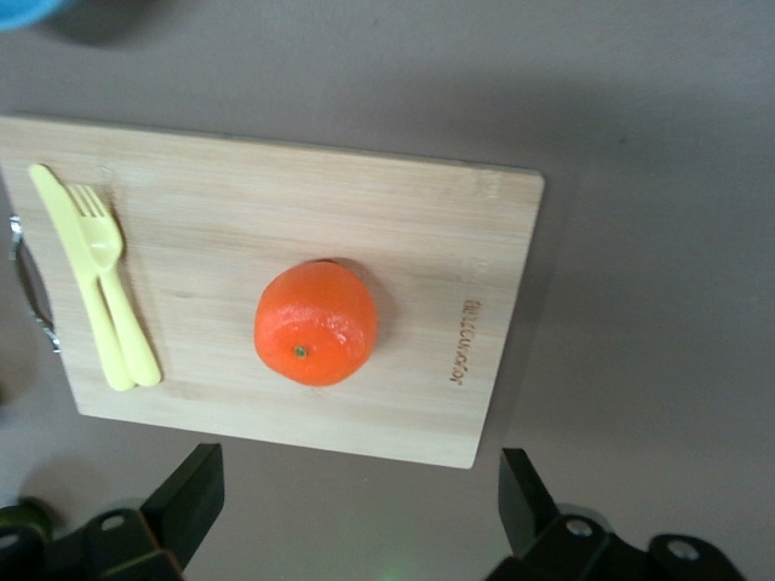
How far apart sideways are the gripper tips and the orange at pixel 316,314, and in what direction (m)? left by 0.031
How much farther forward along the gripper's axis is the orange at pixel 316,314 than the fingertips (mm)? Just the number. 99
